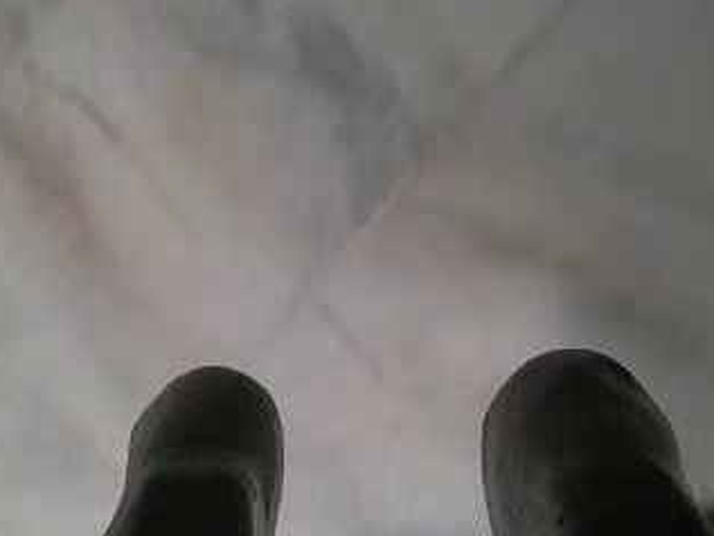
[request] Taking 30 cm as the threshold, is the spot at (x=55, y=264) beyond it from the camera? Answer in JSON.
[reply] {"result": true}
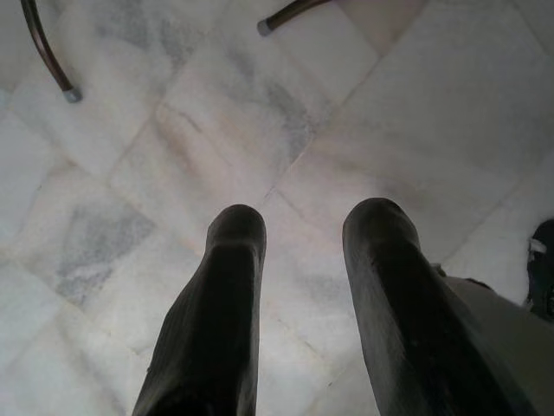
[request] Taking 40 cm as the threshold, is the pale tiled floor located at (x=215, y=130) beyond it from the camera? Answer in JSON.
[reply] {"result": true}
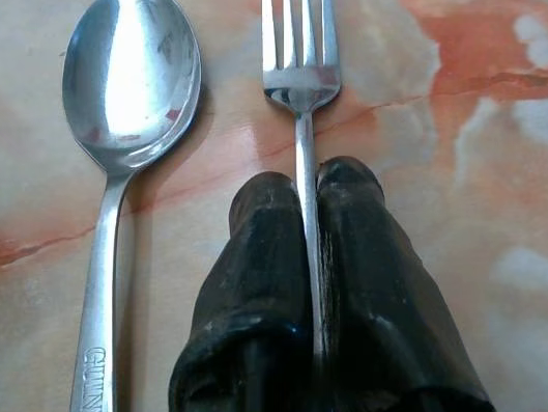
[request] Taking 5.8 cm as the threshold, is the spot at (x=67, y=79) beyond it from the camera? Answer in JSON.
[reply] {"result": true}
